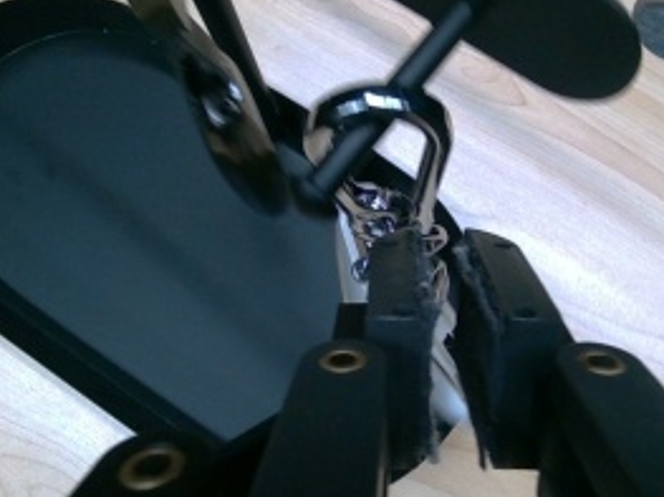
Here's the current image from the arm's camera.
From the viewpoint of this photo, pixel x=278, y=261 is 0.270 m away.
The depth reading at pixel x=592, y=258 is 0.257 m.
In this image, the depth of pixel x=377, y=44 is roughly 0.292 m.
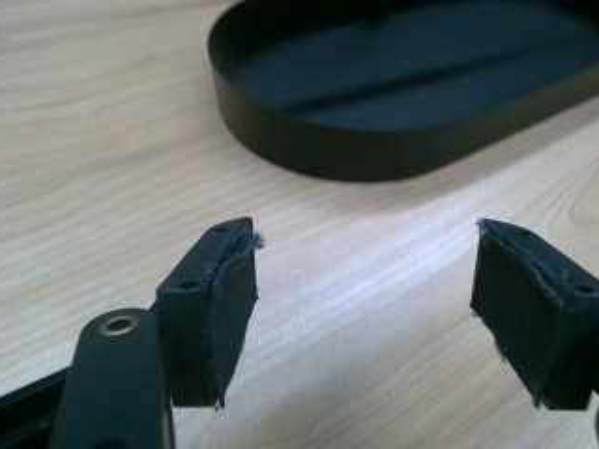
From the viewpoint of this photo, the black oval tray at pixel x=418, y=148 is 0.172 m away.
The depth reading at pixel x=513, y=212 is 0.173 m.
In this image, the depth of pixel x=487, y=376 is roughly 0.129 m.
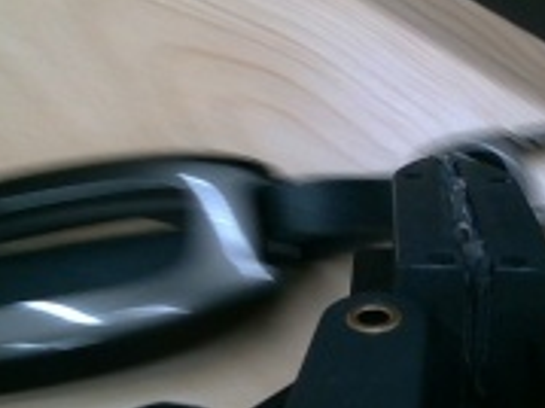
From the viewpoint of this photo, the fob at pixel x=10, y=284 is 0.120 m away.
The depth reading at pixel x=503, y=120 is 0.127 m.
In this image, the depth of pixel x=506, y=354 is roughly 0.073 m.
